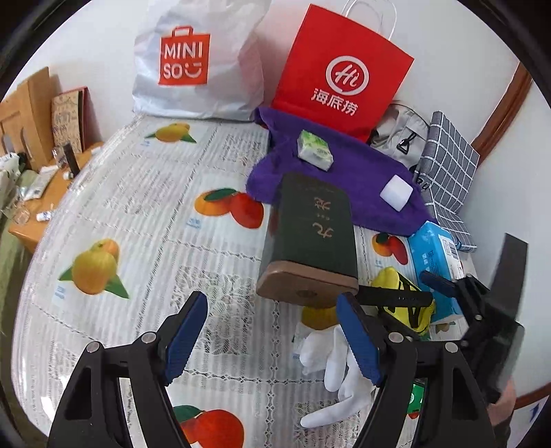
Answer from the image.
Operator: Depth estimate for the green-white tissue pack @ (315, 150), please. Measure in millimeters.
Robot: 301 mm
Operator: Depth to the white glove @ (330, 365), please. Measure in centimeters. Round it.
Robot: 16 cm
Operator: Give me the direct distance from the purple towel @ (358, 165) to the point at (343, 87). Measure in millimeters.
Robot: 165 mm
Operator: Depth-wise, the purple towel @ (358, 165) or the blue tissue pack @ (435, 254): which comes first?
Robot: the blue tissue pack
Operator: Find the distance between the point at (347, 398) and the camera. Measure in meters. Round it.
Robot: 0.14 m
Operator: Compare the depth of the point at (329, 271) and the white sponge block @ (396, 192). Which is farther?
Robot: the white sponge block @ (396, 192)
